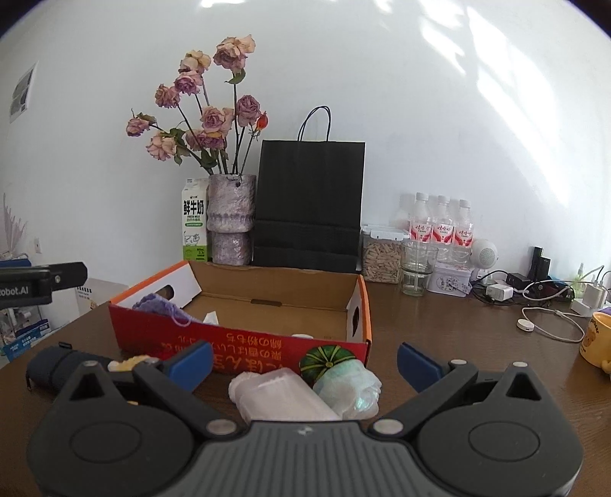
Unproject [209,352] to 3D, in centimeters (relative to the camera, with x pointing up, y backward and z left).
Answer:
(-3.5, -12.2, 4.5)

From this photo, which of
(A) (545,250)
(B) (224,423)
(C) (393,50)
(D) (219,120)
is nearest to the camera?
(B) (224,423)

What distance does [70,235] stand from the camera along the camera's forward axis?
3.149 feet

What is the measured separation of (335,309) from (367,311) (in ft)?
0.56

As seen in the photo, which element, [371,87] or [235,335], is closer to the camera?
[235,335]

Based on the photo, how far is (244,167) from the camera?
70.5cm

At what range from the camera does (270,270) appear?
1.655 feet

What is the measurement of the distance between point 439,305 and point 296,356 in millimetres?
403

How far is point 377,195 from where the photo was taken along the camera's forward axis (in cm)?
72.2

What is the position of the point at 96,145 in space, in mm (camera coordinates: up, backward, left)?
(522, -815, 841)

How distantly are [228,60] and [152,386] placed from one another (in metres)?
0.57

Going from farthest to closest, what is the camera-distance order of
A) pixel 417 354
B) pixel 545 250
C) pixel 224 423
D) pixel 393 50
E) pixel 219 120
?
pixel 545 250, pixel 393 50, pixel 219 120, pixel 417 354, pixel 224 423

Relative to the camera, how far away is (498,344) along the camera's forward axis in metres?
0.40

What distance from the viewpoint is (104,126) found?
0.79m

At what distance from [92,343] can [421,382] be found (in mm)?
443

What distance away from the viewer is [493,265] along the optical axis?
2.280 feet

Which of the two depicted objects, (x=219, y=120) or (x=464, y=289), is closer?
(x=219, y=120)

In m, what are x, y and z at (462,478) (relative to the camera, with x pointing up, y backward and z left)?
(-0.037, -0.036, -0.029)

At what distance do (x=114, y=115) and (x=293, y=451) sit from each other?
1.21 meters

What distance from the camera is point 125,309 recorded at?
0.30 metres

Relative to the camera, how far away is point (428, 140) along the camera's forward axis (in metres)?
0.65

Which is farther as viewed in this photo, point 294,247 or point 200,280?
point 294,247

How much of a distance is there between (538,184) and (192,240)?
1.04 metres
